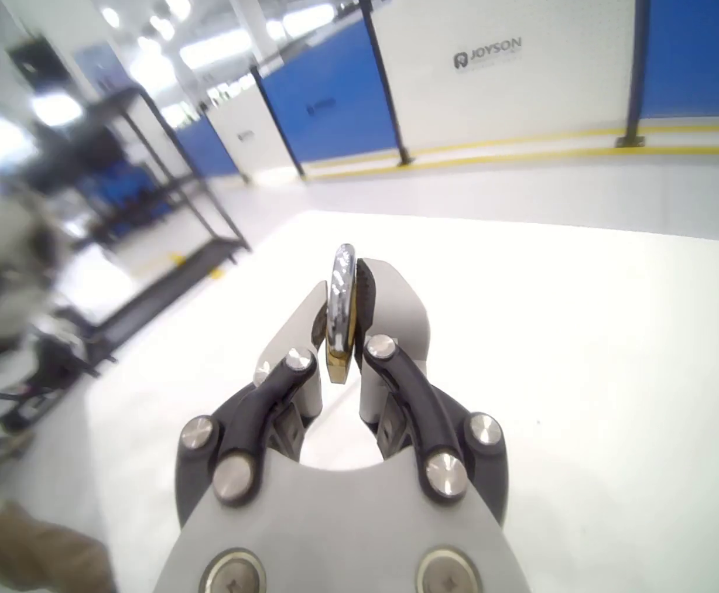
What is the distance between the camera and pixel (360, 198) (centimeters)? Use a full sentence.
Pixel (360, 198) sits 213.9cm from the camera.
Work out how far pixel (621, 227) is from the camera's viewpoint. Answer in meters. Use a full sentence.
The range from the camera to pixel (621, 227) is 1.066m.
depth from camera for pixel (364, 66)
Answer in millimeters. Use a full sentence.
The z-distance from the camera to pixel (364, 66) is 1961mm.
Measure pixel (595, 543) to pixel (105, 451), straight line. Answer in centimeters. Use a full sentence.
A straight line from pixel (595, 543) to pixel (105, 451) would be 52.3cm long.
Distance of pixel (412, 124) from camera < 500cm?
Yes
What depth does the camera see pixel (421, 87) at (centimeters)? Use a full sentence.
From the viewpoint of this photo, pixel (421, 87) is 187.4cm away.
